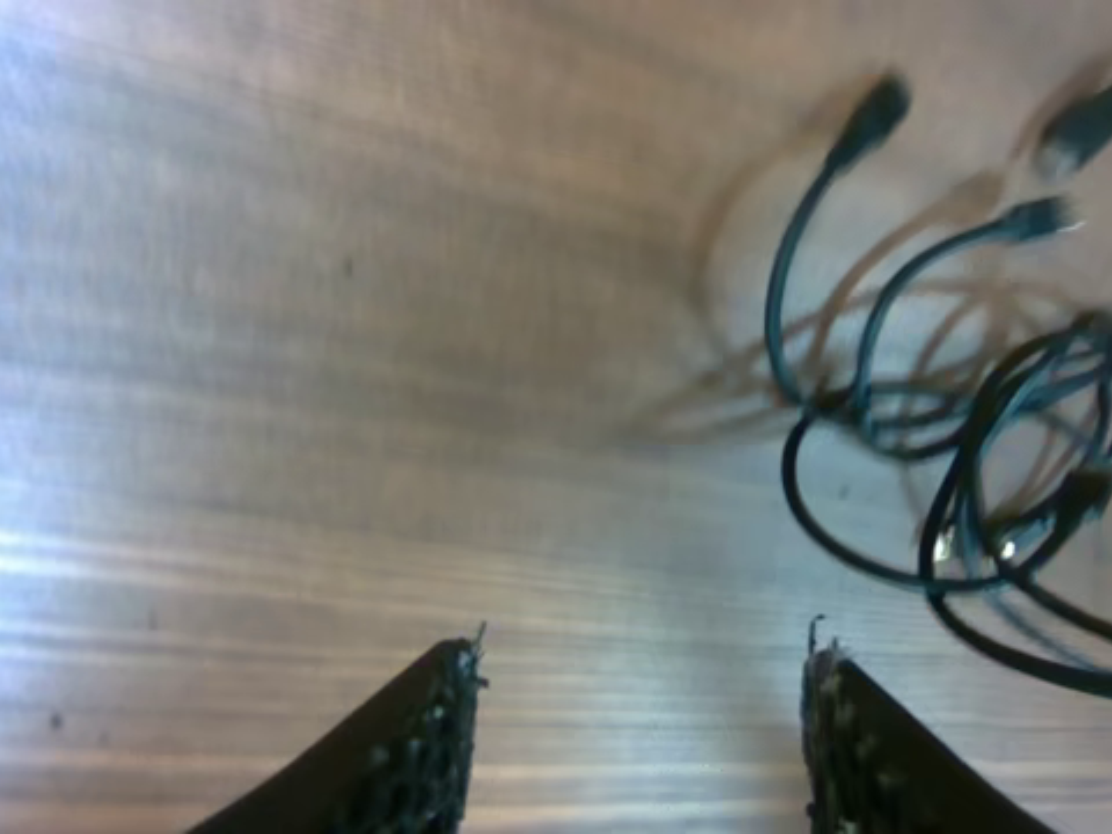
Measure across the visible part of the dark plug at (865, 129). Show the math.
Real size ≈ 4.1 cm
Edges: (830, 170), (904, 84)
Size in the image = sqrt((904 - 830)^2 + (170 - 84)^2) = 113 px
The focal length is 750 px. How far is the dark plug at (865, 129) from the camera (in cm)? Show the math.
Depth = focal length * real size / size in the image = 750 * 4.1 / 113 = 27.2 cm
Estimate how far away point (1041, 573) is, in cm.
39.4
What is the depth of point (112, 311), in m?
0.209
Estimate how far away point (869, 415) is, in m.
0.316
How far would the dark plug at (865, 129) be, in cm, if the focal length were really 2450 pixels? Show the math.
Depth = focal length * real size / size in the image = 2450 * 4.1 / 113 = 88.9 cm
